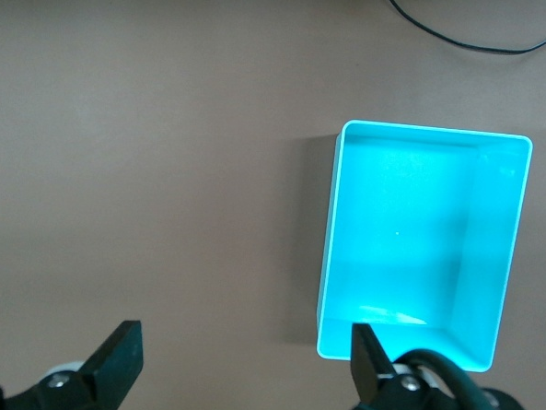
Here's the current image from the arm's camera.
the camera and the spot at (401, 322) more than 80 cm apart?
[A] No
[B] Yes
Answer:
A
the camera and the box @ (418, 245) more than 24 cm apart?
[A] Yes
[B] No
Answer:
A
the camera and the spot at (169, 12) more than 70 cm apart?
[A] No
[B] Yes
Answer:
A
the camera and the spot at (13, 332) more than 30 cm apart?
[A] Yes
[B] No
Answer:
A
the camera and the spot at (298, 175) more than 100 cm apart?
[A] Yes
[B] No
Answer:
B
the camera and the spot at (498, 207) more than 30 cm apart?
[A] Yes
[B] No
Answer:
A
